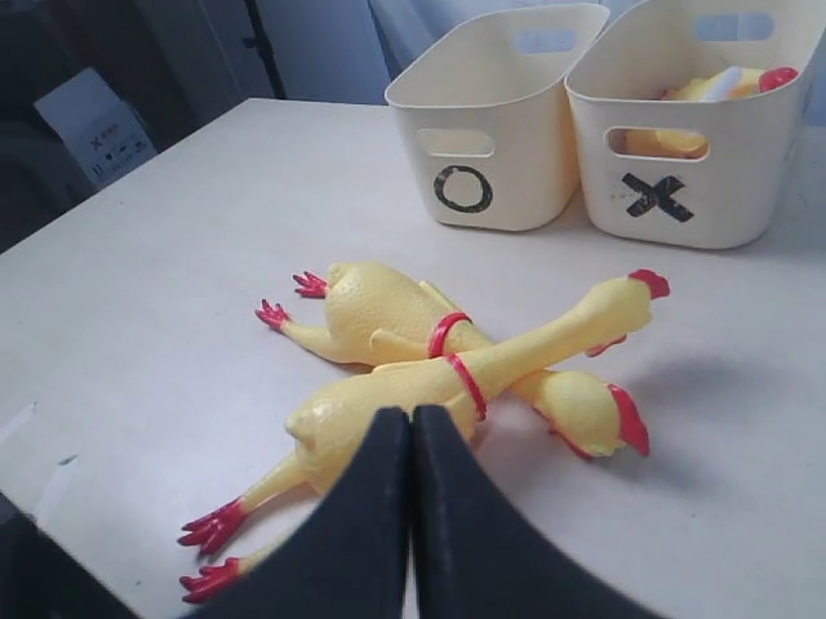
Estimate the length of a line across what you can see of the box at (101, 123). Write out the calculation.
Real span ≈ 20.6 cm
Endpoints: (67, 149), (128, 104)
Span in the image = √((128 - 67)² + (149 - 104)²) = 76 px
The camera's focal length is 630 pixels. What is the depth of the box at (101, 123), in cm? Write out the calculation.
Depth = focal length · real span / span in the image = 630 · 20.6 / 76 = 170.8 cm
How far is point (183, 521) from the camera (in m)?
0.462
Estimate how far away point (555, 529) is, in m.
0.388
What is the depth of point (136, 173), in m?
1.025
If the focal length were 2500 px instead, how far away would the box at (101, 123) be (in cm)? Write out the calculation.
Depth = focal length · real span / span in the image = 2500 · 20.6 / 76 = 677.6 cm
